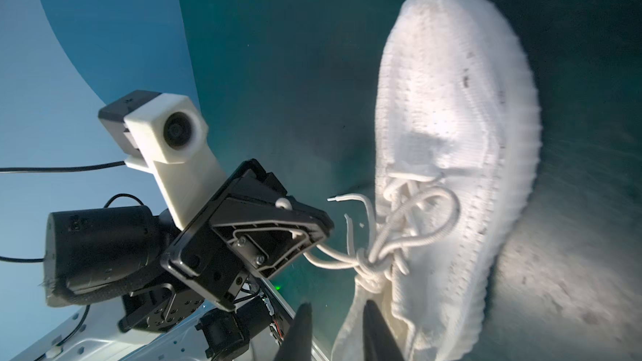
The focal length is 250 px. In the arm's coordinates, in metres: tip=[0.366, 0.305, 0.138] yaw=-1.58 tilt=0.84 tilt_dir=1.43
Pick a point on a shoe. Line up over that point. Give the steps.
Shoe: pixel (458, 126)
Going straight down, the gripper lands at: (428, 234)
Error right in the image ≈ 0.000 m
Error up in the image ≈ 0.056 m
Image right, in the arm's axes = (cos(yaw), sin(yaw)) = (cos(-1.58), sin(-1.58)) = (-0.009, -1.000)
Image up, in the arm's axes = (-sin(yaw), cos(yaw)) = (1.000, -0.009)
Move = error right × image right + error up × image up = 0.000 × (-0.009, -1.000) + 0.056 × (1.000, -0.009) = (0.056, -0.001) m
Goal = tip + move = (0.366, 0.305) + (0.056, -0.001) = (0.422, 0.304) m
Distance to move = √(0.056² + (-0.001)²) = 0.056 m
Lined up before moving (within 0.02 m)? 0.056 ≥ 0.02, so no
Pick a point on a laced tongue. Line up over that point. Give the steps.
Laced tongue: pixel (387, 249)
Going straight down, the gripper lands at: (428, 234)
Error right in the image ≈ -0.016 m
Error up in the image ≈ -0.011 m
Image right, in the arm's axes = (cos(yaw), sin(yaw)) = (cos(-1.58), sin(-1.58)) = (-0.009, -1.000)
Image up, in the arm's axes = (-sin(yaw), cos(yaw)) = (1.000, -0.009)
Move = error right × image right + error up × image up = -0.016 × (-0.009, -1.000) + (-0.011) × (1.000, -0.009) = (-0.011, 0.016) m
Goal = tip + move = (0.366, 0.305) + (-0.011, 0.016) = (0.355, 0.321) m
Distance to move = √((-0.011)² + 0.016²) = 0.019 m
Lined up before moving (within 0.02 m)? 0.019 < 0.02, so yes
